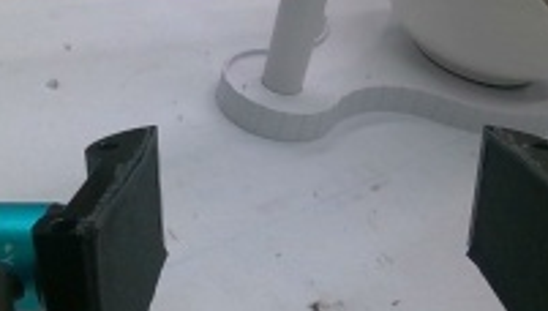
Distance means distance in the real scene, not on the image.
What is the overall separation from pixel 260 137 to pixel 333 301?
0.091 m

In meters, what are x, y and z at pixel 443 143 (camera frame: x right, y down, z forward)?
(0.086, -0.006, 0.302)

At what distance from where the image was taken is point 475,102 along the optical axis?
315mm

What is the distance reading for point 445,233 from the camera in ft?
0.812

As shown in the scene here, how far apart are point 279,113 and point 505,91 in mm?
144

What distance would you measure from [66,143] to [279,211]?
91mm

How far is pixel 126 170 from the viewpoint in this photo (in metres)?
0.089

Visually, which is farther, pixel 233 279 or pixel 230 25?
pixel 230 25

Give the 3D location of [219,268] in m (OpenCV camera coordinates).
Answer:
(-0.019, 0.040, 0.206)

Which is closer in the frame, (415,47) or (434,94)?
(434,94)

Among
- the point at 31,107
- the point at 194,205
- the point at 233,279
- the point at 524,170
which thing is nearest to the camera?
the point at 524,170

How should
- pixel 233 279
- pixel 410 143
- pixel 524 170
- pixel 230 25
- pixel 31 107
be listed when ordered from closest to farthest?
pixel 524 170 < pixel 233 279 < pixel 31 107 < pixel 410 143 < pixel 230 25

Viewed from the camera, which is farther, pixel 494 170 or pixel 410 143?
pixel 410 143

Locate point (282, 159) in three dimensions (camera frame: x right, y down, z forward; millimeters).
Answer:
(4, 2, 262)

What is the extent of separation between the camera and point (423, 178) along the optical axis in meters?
0.275

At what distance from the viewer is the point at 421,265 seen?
0.230 metres

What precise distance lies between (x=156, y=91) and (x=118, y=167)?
0.652ft

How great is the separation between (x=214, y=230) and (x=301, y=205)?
0.040 m

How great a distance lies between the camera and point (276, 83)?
0.912ft

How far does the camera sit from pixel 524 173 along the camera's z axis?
9.2cm

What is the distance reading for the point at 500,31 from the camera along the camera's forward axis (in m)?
0.290

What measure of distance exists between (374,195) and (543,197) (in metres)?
0.171

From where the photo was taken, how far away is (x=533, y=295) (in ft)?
0.293
